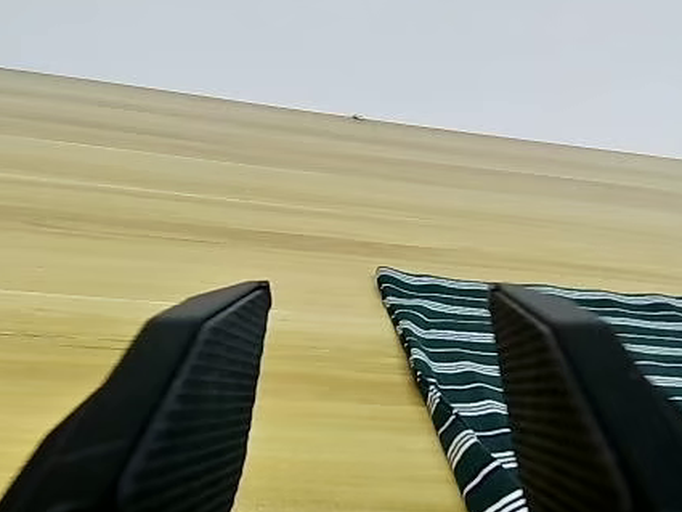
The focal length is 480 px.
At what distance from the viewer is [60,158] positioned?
0.49 metres

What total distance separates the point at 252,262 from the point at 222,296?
28.4 centimetres

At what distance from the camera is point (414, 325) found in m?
0.32

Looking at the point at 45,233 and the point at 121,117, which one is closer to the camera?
the point at 45,233

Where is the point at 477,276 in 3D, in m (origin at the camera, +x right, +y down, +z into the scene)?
(0.113, 0.017, 0.397)

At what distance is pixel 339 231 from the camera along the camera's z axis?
0.43 m

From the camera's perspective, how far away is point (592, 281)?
421mm

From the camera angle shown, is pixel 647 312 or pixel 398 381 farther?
pixel 647 312

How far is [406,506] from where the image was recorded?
0.21 metres

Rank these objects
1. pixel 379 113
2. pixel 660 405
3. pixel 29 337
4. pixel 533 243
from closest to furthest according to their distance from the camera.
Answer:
pixel 660 405, pixel 29 337, pixel 533 243, pixel 379 113

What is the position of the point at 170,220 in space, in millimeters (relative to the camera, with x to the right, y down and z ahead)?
(-139, -29, 405)

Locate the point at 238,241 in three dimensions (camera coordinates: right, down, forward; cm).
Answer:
(-8.2, -1.2, 39.1)

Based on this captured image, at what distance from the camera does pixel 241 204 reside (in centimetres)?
45.1

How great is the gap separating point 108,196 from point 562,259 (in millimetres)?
413

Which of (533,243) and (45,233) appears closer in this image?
(45,233)

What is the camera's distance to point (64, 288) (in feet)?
1.00

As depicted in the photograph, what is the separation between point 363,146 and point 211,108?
0.23 meters

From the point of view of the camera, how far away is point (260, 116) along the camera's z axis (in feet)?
2.31

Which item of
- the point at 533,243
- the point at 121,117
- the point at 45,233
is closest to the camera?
the point at 45,233

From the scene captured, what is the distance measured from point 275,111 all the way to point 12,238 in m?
0.47

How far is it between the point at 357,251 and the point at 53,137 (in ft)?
1.20

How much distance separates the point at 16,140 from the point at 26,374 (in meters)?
0.36

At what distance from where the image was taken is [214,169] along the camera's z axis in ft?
1.71
